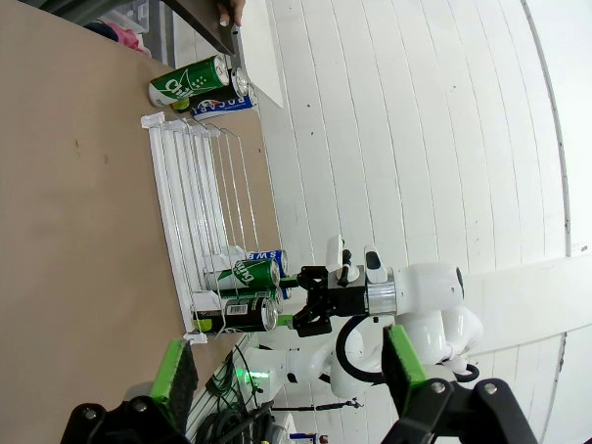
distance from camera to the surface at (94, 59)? Somewhere near 39.2cm.
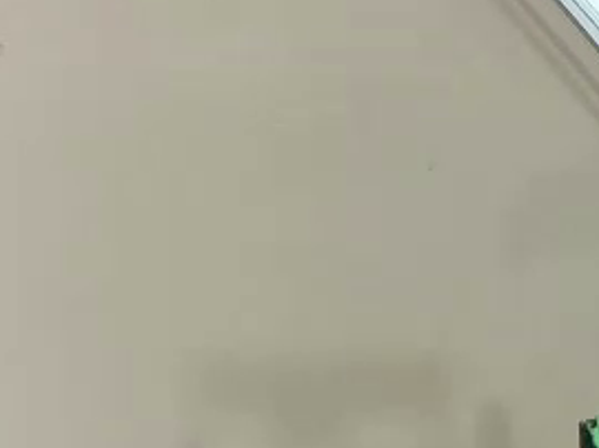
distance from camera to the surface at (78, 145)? Somewhere near 27.8cm.
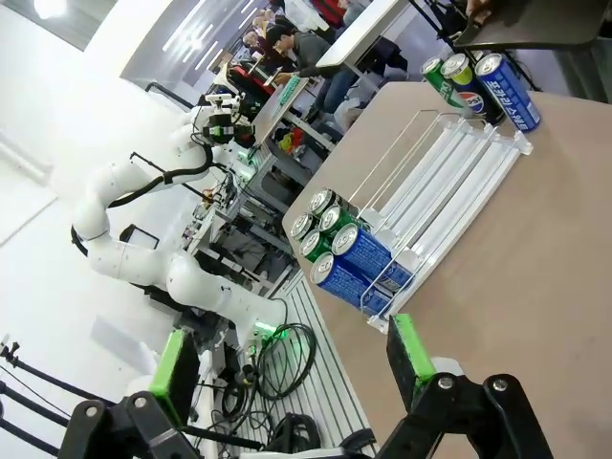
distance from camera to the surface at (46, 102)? Somewhere near 311.5cm.
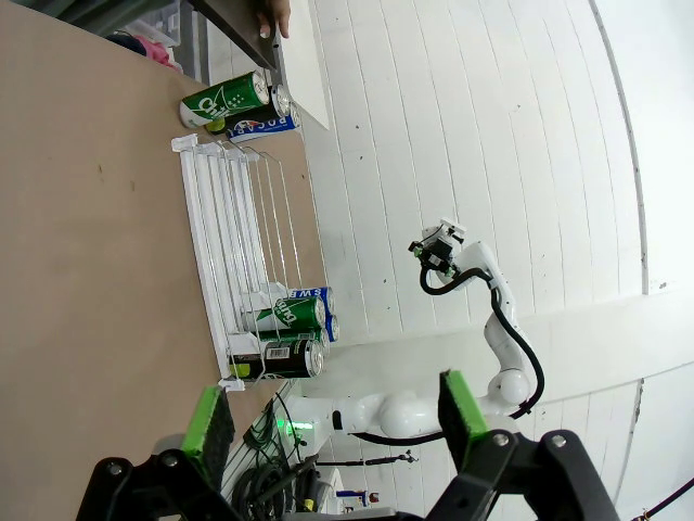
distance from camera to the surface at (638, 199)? Somewhere near 180.0cm.
